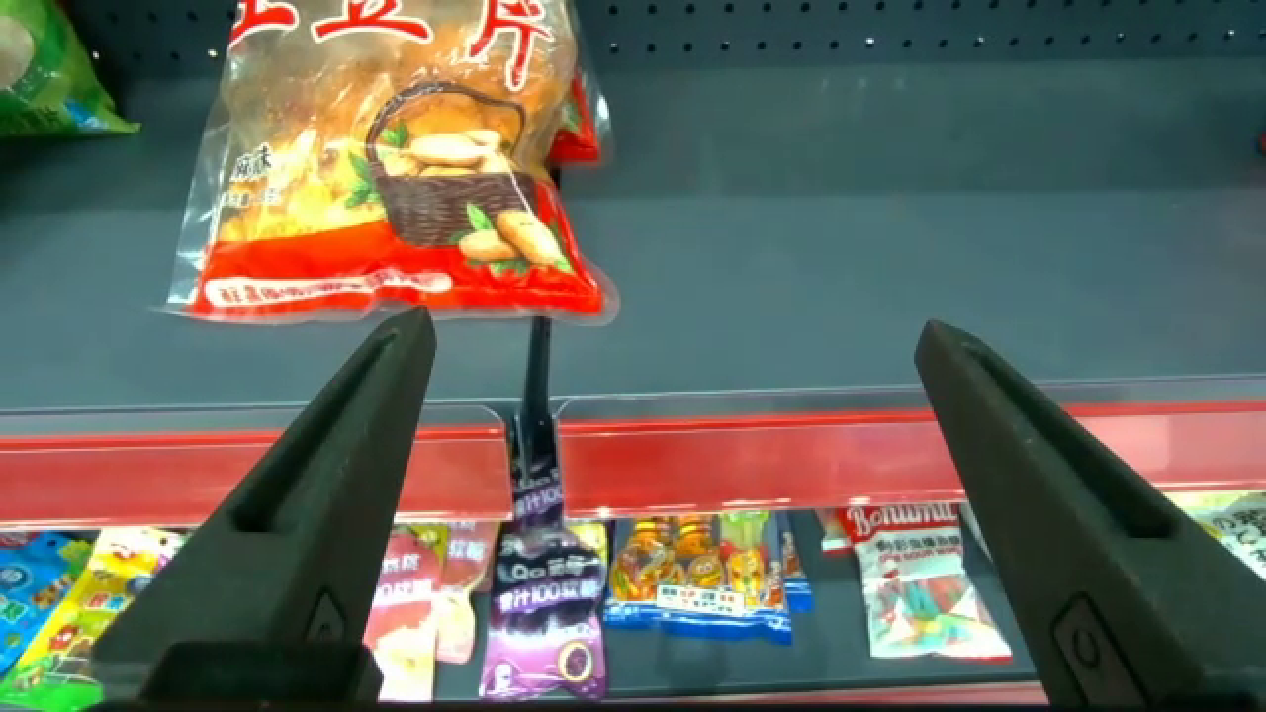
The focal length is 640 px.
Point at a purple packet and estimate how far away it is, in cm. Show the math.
Location: (542, 655)
Edges: (492, 614), (597, 613)
Apparent size = √((597 − 492)² + (614 − 613)²) = 105 px
True size ≈ 10.0 cm
Distance from the camera = focal length × true size / apparent size = 640 × 10.0 / 105 = 61.0 cm
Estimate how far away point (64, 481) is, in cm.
24.0
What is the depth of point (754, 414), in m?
0.24
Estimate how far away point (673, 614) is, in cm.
56.1
